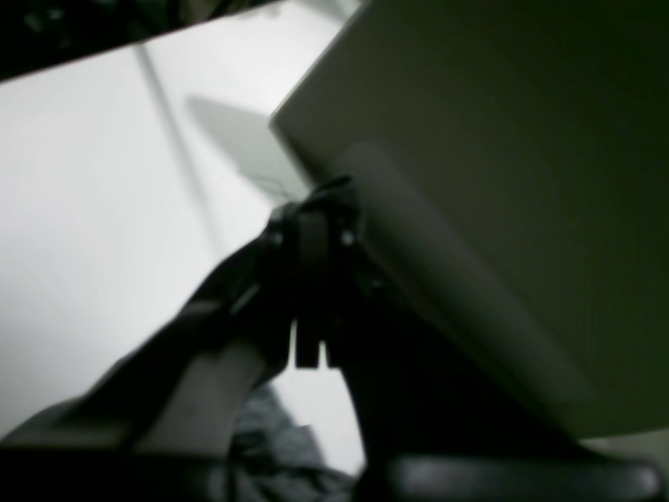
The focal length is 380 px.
From where the picture was taken, the surface at x=394, y=173 is about 50.2 centimeters away.
From where the picture was taken, the surface at x=240, y=240 is about 40.5 centimeters away.
From where the picture was taken, the surface at x=506, y=331 is about 57.6 centimeters away.
From where the picture was taken, the surface at x=298, y=137 is about 52.7 centimeters away.
From where the picture was taken, the surface at x=157, y=248 is about 33.5 centimeters away.
